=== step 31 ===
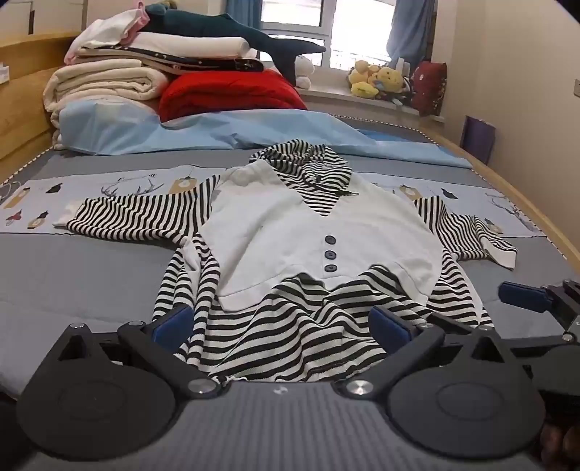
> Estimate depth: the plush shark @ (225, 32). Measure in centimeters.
Depth: 86.4 cm.
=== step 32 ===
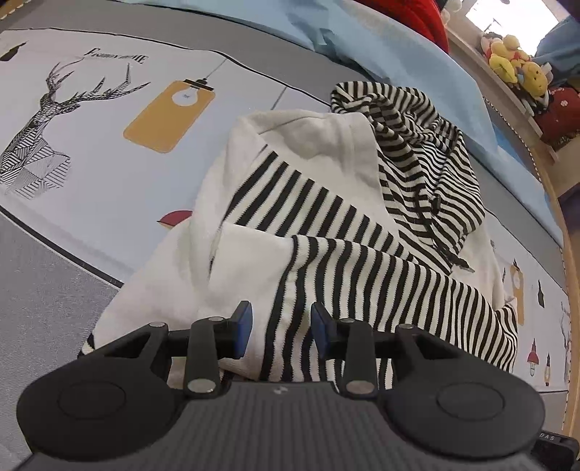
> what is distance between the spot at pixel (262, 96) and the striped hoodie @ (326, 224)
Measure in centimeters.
Roughly 20.9 cm.
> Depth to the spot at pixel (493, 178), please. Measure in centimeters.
It's about 49.6 cm away.
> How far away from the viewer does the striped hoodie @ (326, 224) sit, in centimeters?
Around 24.0 cm.
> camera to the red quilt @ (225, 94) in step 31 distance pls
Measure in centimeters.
Around 84.5 cm.
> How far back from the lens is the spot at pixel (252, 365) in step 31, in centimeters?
Its depth is about 26.5 cm.
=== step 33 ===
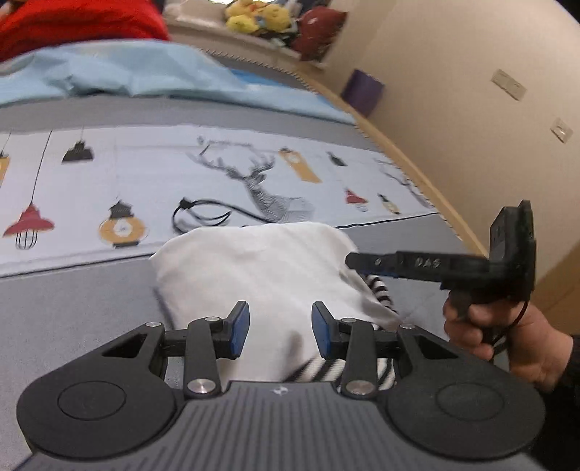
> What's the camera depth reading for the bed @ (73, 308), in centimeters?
Its depth is about 20.6 cm.
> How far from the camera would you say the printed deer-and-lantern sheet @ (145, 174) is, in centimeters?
That's 37.0 cm.
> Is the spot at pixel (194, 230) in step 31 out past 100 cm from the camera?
no
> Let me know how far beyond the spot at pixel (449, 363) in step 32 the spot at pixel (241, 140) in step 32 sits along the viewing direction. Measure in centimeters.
Roughly 18.9 cm.
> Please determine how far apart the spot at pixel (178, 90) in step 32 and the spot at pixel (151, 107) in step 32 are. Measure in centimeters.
About 4.6 cm, straight-line.
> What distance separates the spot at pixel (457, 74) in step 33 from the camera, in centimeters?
Roughly 90.8 cm.
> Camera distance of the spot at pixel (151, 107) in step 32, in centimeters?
The camera is 26.0 cm from the spot at pixel (151, 107) in step 32.
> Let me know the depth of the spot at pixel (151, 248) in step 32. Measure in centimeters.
Maybe 21.1 cm.
